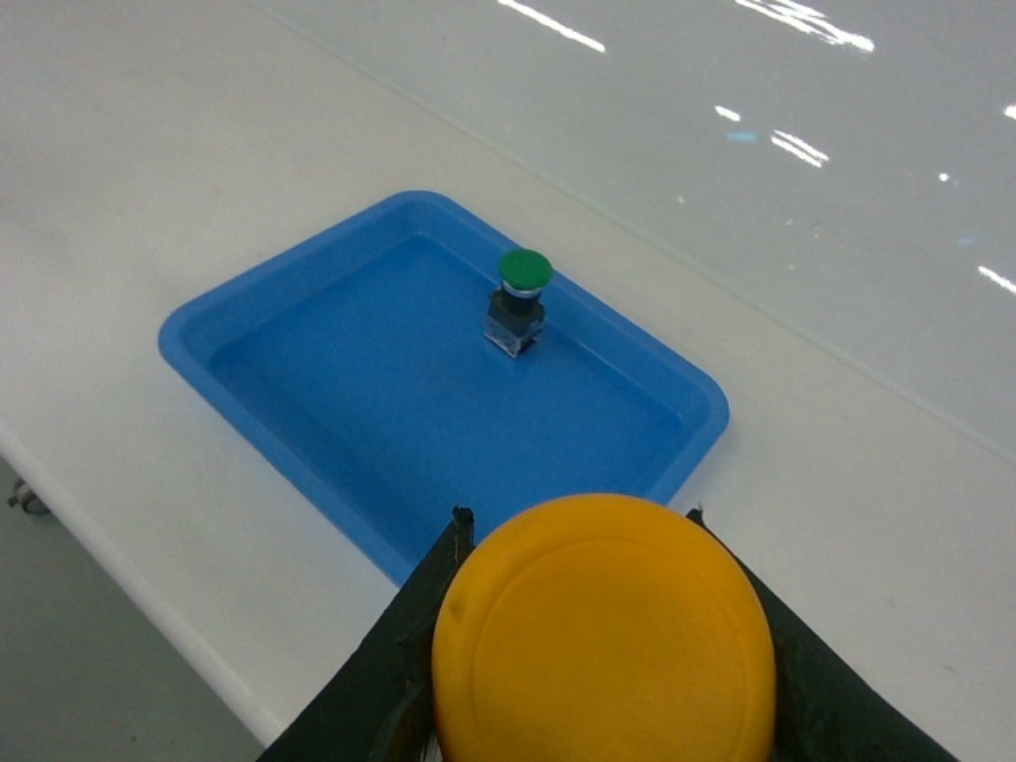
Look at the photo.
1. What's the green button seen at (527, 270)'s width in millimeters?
36
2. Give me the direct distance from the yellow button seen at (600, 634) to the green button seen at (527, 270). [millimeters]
379
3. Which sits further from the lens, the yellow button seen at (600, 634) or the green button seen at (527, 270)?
green button
